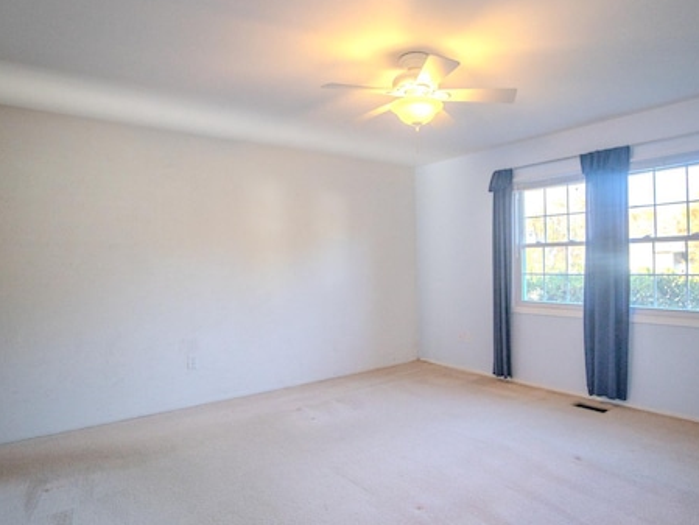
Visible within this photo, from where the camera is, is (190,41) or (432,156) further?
(432,156)

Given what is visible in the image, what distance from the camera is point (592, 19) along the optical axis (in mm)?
2140

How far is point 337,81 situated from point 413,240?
10.1ft

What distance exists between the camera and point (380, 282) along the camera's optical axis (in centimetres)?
558

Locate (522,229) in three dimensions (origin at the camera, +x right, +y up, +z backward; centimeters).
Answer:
(187, 35, -464)

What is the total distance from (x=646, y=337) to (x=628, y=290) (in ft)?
1.37

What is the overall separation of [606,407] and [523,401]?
70 centimetres

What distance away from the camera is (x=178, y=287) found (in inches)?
171

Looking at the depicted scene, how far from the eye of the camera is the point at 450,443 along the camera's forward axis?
123 inches

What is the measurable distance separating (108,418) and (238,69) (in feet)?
9.85

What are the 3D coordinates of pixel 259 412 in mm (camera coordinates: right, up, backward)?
(-763, -1314, -4057)

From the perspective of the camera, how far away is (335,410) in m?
3.98

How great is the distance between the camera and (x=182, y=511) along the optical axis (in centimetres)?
247

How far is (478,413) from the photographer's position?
3678 mm

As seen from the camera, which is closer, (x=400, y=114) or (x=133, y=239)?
(x=400, y=114)

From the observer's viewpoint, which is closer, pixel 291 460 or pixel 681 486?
pixel 681 486

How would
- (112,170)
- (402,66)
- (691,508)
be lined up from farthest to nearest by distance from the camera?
(112,170), (402,66), (691,508)

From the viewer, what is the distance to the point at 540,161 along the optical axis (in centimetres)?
431

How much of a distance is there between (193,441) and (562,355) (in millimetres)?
3296

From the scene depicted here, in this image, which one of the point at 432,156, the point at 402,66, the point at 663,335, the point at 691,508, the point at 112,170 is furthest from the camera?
the point at 432,156

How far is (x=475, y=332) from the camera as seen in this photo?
5.07 meters

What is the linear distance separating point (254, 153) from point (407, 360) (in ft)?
10.1

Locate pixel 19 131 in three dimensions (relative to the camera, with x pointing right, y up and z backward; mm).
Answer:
(-2452, 982, -3790)
